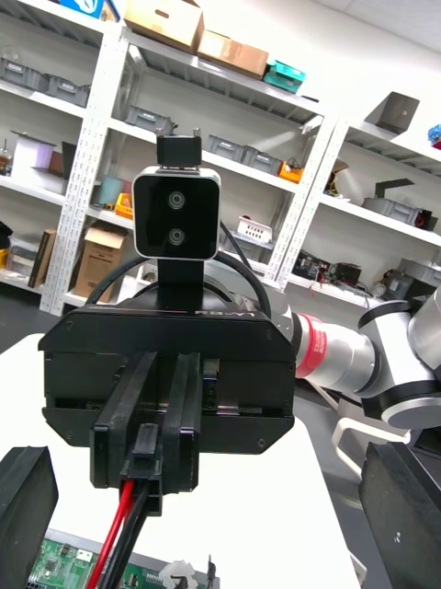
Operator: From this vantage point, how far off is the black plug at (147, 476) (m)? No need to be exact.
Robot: 0.10 m.
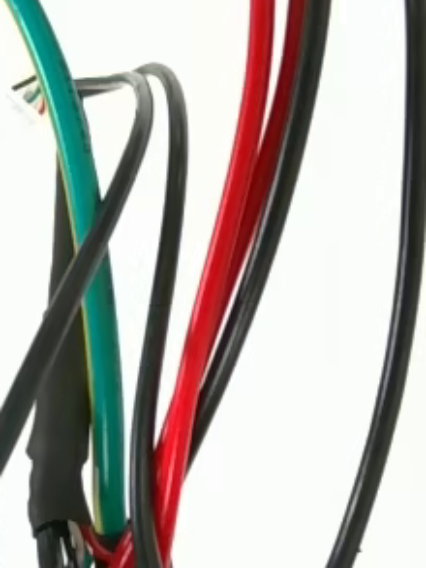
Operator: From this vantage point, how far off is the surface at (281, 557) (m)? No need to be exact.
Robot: 0.39 m.
